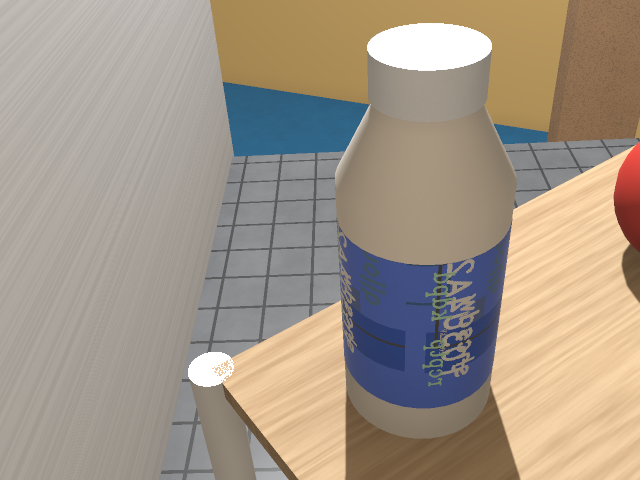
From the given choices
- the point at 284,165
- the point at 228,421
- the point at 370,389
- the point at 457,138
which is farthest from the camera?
the point at 284,165

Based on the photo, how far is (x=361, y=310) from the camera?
19.9 cm

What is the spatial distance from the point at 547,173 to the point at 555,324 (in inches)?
27.32

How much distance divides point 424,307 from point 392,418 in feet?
0.164

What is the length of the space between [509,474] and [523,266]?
101 mm

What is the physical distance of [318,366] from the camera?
0.248 m

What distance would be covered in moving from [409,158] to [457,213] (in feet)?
0.059

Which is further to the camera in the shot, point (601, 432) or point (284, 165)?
point (284, 165)

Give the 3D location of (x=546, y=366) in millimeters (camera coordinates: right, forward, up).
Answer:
(79, 241, -44)

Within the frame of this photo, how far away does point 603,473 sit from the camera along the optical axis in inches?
8.14

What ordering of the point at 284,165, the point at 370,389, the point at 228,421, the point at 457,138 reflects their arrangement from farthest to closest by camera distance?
1. the point at 284,165
2. the point at 228,421
3. the point at 370,389
4. the point at 457,138

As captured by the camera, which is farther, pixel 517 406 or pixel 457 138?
pixel 517 406

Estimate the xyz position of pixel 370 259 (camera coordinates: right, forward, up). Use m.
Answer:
(0.013, 0.184, -0.005)

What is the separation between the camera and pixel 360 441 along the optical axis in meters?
0.221

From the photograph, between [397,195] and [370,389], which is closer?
[397,195]

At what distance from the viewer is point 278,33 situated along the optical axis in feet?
9.047

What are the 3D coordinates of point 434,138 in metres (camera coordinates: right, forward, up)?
(0.028, 0.166, 0.024)

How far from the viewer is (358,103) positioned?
277.4cm

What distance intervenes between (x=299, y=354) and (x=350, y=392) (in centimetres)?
2.9

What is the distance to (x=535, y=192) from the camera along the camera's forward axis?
874 mm

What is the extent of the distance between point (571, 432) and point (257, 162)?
0.794m

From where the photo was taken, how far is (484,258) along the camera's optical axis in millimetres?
181

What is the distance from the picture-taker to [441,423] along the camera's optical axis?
21.7cm
